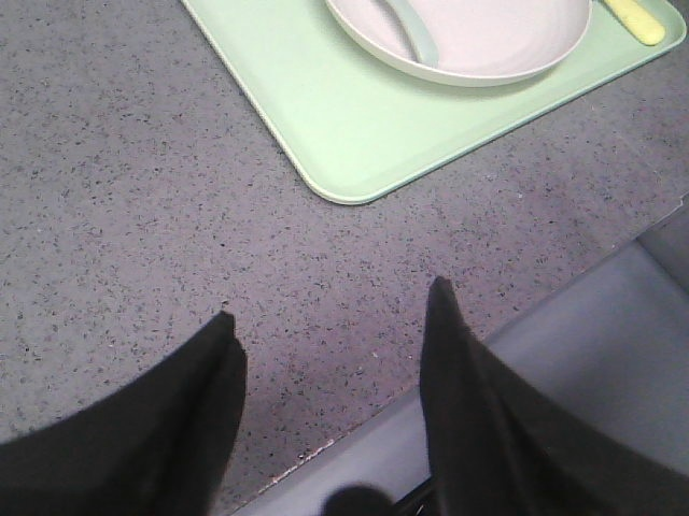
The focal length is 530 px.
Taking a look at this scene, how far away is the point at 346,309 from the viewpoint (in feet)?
1.03

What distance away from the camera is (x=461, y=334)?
0.11m

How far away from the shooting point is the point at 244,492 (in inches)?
10.40

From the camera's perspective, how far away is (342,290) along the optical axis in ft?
1.05

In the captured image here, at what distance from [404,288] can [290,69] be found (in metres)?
0.19

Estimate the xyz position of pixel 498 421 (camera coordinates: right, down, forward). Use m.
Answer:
(0.024, 0.029, 0.083)

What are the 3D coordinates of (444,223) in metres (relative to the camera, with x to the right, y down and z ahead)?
(0.066, -0.007, 0.350)

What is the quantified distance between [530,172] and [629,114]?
0.11 meters

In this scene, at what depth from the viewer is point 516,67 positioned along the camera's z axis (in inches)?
16.32

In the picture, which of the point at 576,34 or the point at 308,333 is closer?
the point at 308,333

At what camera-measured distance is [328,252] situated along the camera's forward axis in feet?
1.08

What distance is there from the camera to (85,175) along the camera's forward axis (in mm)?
335

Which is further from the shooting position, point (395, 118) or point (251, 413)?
point (395, 118)

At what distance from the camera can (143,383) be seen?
87 millimetres

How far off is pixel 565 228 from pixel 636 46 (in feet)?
0.67

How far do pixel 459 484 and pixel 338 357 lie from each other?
8.16 inches

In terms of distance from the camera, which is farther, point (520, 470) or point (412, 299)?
point (412, 299)

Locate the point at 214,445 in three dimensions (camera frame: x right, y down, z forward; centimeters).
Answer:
(-2.5, 4.1, 10.2)

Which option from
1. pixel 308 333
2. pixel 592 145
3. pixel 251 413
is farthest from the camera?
pixel 592 145

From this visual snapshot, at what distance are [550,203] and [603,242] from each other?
42 millimetres

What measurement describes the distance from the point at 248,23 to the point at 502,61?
0.20 meters

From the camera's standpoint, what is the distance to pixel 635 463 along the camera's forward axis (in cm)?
6.8

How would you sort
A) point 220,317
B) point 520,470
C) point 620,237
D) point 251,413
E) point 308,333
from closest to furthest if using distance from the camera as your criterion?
point 520,470 < point 220,317 < point 251,413 < point 308,333 < point 620,237
